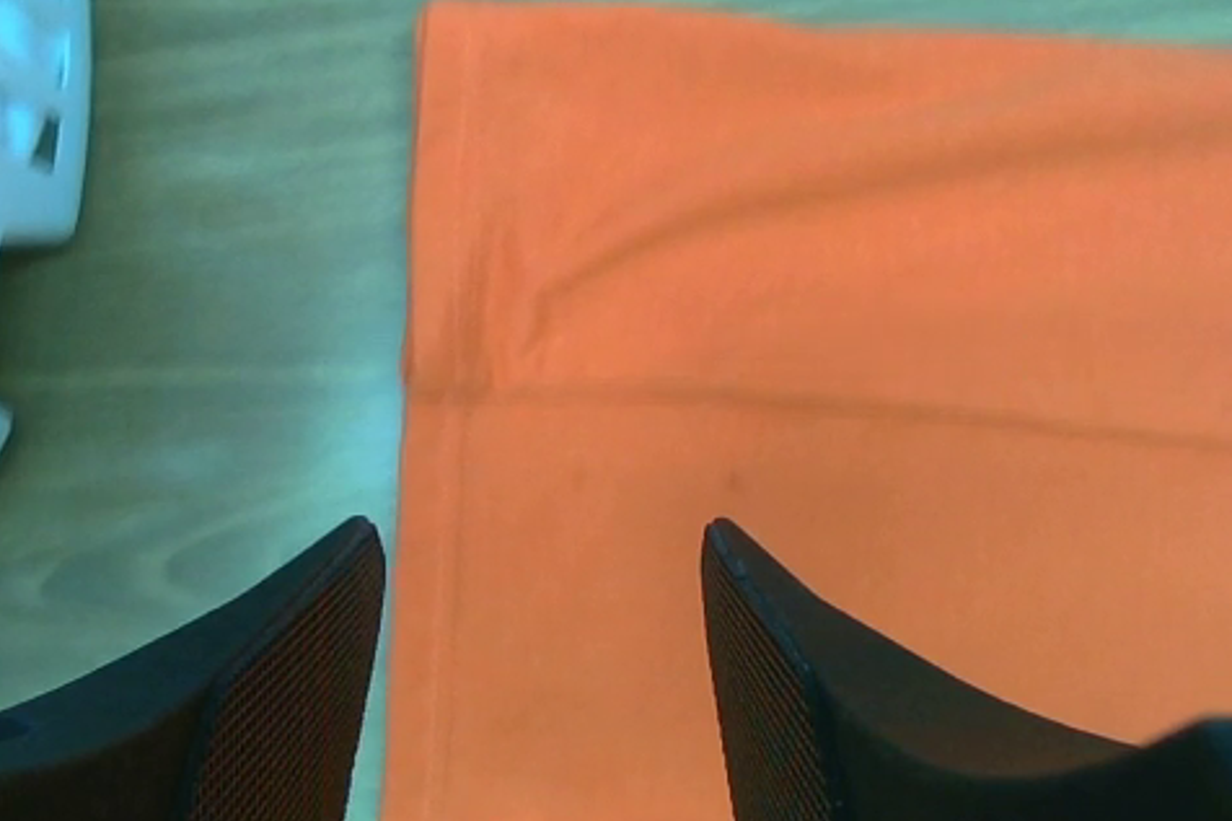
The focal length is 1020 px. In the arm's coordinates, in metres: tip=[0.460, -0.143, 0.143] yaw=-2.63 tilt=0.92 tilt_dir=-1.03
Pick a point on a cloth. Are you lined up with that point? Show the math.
Cloth: pixel (1013, 322)
Going straight down, the gripper lands at: (571, 503)
Gap right in the image ≈ 0.115 m
Gap up in the image ≈ 0.047 m
Image right, in the arm's axes = (cos(yaw), sin(yaw)) = (cos(-2.63), sin(-2.63)) = (-0.872, -0.490)
Image up, in the arm's axes = (-sin(yaw), cos(yaw)) = (0.490, -0.872)
Move = gap right × image right + gap up × image up = 0.115 × (-0.872, -0.490) + 0.047 × (0.490, -0.872) = (-0.077, -0.097) m
New position = tip + move = (0.460, -0.143) + (-0.077, -0.097) = (0.383, -0.240) m
Length of the move = √((-0.077)² + (-0.097)²) = 0.124 m
Lined up (within 0.02 m)? 0.124 ≥ 0.02, so no
